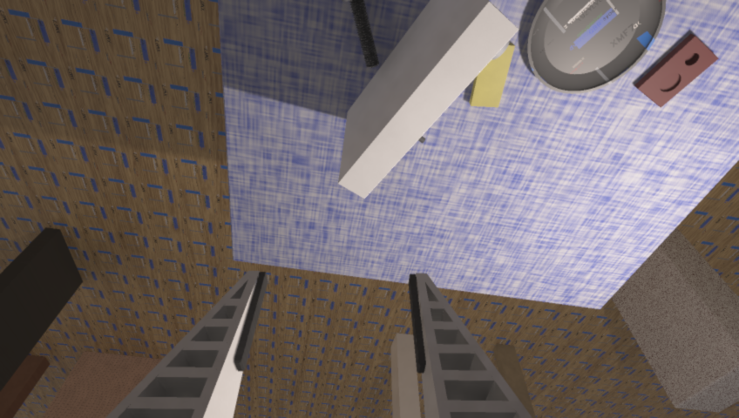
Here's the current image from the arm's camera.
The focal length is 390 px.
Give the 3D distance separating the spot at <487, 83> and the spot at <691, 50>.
Around 0.223 meters.
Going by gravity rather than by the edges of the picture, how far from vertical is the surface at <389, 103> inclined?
Around 0°.
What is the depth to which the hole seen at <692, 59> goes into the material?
Around 0.007 meters.
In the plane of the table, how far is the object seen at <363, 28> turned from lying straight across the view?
Around 76°.
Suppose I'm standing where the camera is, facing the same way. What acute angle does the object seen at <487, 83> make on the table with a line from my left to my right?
Around 88°.
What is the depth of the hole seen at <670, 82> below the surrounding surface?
Around 0.004 meters.
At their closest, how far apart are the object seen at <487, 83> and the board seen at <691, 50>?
Around 0.159 meters.
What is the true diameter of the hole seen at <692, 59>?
Around 0.014 meters.
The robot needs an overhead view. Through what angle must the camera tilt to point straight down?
Around 39°.
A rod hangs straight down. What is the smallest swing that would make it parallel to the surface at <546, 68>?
Around 70°.
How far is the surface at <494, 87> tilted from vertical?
Around 90°.
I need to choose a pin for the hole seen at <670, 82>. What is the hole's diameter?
Around 0.023 meters.
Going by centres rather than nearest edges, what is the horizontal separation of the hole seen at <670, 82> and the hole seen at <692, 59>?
Around 0.029 meters.
